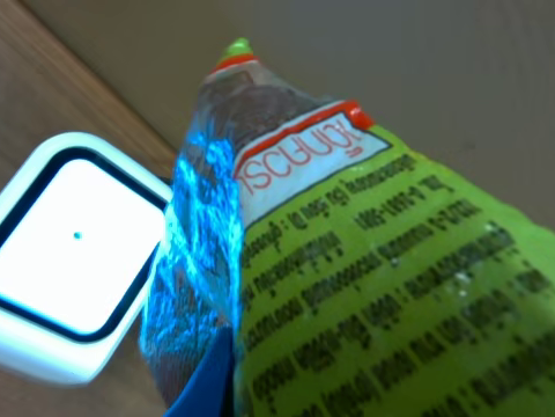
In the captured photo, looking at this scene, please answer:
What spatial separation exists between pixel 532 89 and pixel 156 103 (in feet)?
0.766

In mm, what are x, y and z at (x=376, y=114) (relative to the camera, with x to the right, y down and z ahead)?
(55, -53, 215)

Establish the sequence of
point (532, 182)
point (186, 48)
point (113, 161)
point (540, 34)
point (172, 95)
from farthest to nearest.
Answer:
1. point (172, 95)
2. point (186, 48)
3. point (532, 182)
4. point (113, 161)
5. point (540, 34)

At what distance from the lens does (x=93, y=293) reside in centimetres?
18.3

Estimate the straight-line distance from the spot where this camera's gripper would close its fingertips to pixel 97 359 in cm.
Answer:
13.6

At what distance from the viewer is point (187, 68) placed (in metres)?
0.244

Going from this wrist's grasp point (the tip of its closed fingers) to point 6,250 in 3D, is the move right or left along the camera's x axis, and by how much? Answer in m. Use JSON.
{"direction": "left", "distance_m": 0.116}

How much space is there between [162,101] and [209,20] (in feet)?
0.285

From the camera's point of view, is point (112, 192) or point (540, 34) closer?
point (540, 34)

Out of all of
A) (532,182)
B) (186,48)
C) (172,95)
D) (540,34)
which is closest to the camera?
(540,34)

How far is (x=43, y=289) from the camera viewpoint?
0.170 m

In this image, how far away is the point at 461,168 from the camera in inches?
8.66

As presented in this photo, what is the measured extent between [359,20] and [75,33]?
20.4 cm

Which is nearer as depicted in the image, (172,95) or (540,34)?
(540,34)

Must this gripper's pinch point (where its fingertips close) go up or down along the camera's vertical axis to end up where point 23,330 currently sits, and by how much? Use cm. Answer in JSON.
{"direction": "down", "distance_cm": 2.3}

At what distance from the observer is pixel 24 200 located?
0.538 ft

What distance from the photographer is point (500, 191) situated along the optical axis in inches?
8.71

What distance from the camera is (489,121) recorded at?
192 millimetres

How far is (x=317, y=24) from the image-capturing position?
0.189 meters

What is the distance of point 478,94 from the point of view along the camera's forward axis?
0.185m

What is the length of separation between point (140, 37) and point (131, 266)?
0.497 feet

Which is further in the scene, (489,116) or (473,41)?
(489,116)

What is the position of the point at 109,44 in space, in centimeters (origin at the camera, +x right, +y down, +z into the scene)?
(-11.9, -11.6, 25.5)

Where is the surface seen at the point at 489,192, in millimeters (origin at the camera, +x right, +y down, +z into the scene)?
(122, -9, 225)

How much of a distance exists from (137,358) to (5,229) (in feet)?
0.461

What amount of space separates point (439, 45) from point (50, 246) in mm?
203

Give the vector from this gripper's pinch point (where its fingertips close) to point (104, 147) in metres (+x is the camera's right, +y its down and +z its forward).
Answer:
(-0.080, -0.065, 0.088)
